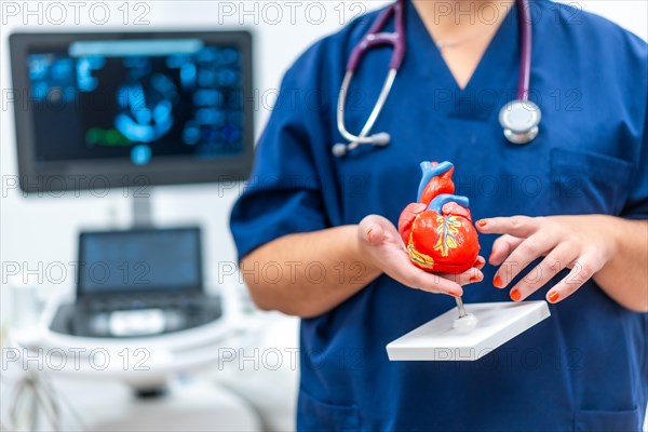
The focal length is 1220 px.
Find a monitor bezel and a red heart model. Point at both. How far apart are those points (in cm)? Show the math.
Monitor bezel: at (123, 166), depth ≈ 221.2 cm
Red heart model: at (439, 224), depth ≈ 125.1 cm
Difference across the image ≈ 49.0 cm
Depth difference = 221.2 - 125.1 = 96.1 cm
Total distance = √(difference across the image² + depth difference²) = √(49.0² + 96.1²) = 107.9 cm
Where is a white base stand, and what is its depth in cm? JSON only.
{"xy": [473, 339], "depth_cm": 124.6}
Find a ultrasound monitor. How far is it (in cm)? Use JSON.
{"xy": [131, 109], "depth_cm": 218.5}
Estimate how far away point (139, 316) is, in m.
2.13
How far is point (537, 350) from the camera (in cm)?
138.9
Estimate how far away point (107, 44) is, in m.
2.14
